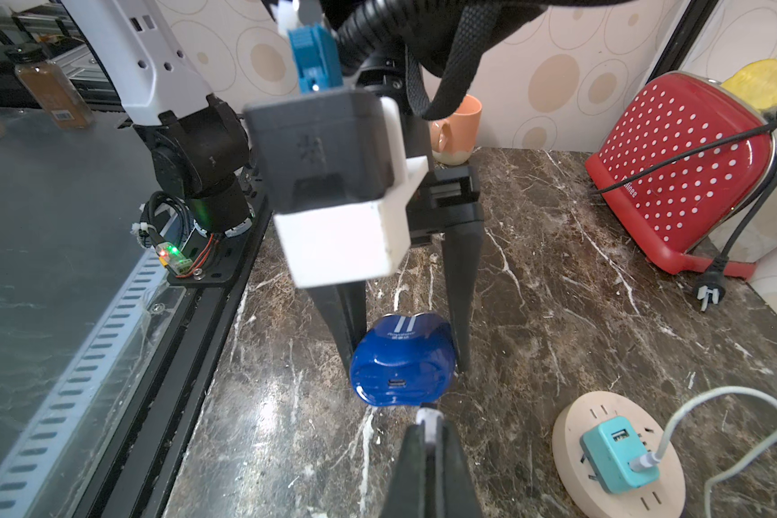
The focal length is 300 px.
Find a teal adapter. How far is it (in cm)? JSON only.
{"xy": [615, 459], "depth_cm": 21.4}
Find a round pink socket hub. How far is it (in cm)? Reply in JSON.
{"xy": [653, 504], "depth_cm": 24.0}
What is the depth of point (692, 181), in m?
0.394
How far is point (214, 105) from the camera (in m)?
0.309
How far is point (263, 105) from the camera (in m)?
0.070
